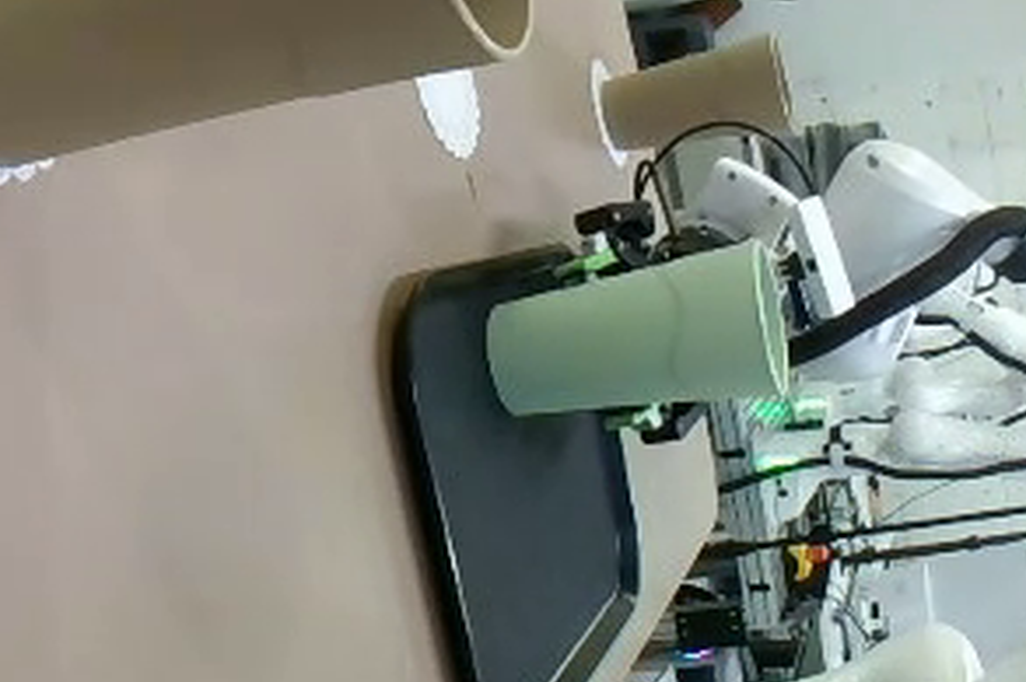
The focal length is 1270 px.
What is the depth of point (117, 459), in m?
0.390
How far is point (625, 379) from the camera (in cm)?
68.7
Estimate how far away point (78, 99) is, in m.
0.313
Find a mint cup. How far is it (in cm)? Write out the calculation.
Location: (684, 330)
Endpoints: (626, 273), (645, 405)
Apparent size = √((645 - 626)² + (405 - 273)²) = 133 px
Actual size ≈ 7.2 cm
Depth = focal length × actual size / apparent size = 1270 × 7.2 / 133 = 68.8 cm
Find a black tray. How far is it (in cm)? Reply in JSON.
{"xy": [523, 498], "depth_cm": 73.1}
